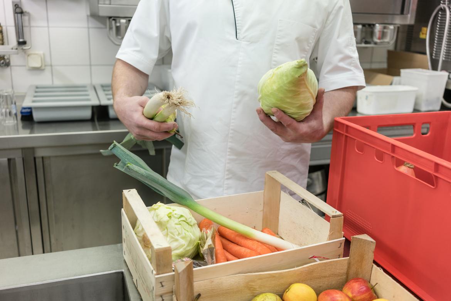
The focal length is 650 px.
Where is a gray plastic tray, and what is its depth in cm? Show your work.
Position in the image: (61, 102)
Edges: (22, 104), (98, 101)
Size in the image = sqrt((98 - 22)^2 + (104 - 101)^2) = 76 px
Physical size: about 28.0 cm
Depth = focal length * physical size / size in the image = 650 * 28.0 / 76 = 239.5 cm
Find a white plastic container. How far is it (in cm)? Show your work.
Position in the image: (386, 100)
Edges: (357, 102), (414, 97)
Size in the image = sqrt((414 - 357)^2 + (102 - 97)^2) = 57 px
Physical size: about 23.3 cm
Depth = focal length * physical size / size in the image = 650 * 23.3 / 57 = 265.7 cm
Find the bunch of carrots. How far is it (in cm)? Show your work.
Position in the image: (236, 244)
Edges: (199, 227), (281, 250)
Size in the image = sqrt((281 - 199)^2 + (250 - 227)^2) = 85 px
Physical size: about 19.3 cm
Depth = focal length * physical size / size in the image = 650 * 19.3 / 85 = 147.6 cm
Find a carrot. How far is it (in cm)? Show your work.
Position in the image: (243, 240)
Edges: (217, 229), (270, 252)
Size in the image = sqrt((270 - 217)^2 + (252 - 229)^2) = 58 px
Physical size: about 12.9 cm
Depth = focal length * physical size / size in the image = 650 * 12.9 / 58 = 144.6 cm
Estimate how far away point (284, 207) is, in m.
1.53
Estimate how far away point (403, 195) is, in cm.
137.8
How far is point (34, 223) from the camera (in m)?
2.33
